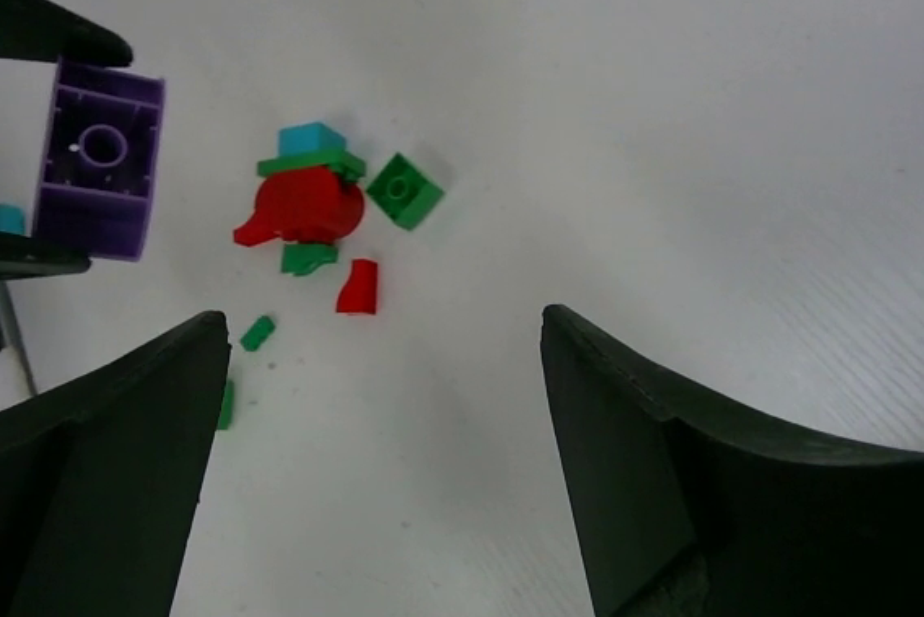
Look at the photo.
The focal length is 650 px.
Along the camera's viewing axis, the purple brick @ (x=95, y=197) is 0.190 m out.
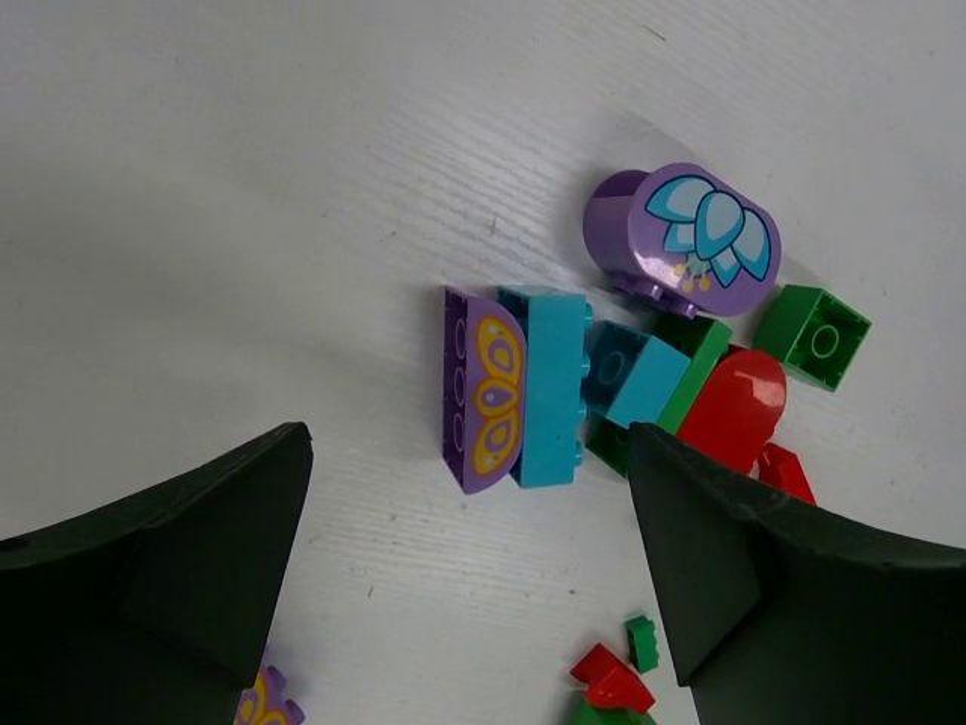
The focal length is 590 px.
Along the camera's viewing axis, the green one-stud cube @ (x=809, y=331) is 0.228 m out.
